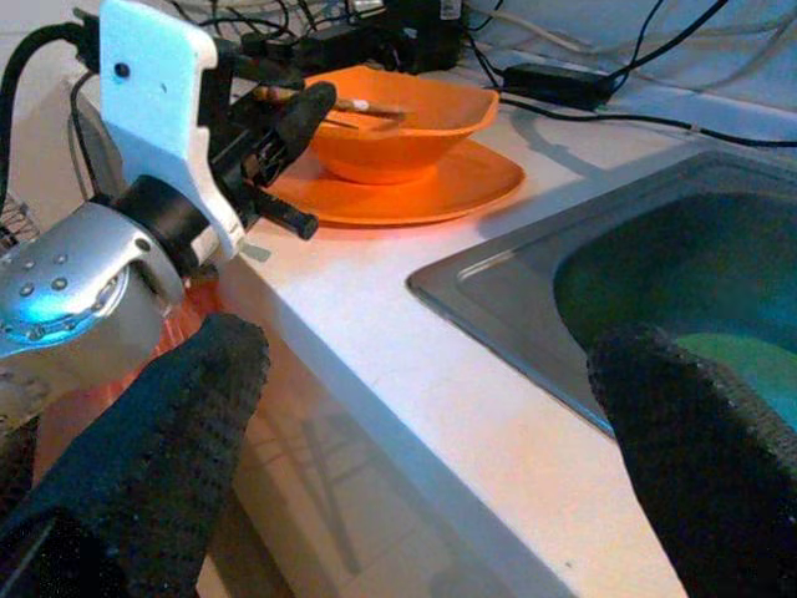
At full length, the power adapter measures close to 0.13 m.
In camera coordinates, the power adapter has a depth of 0.61 m.
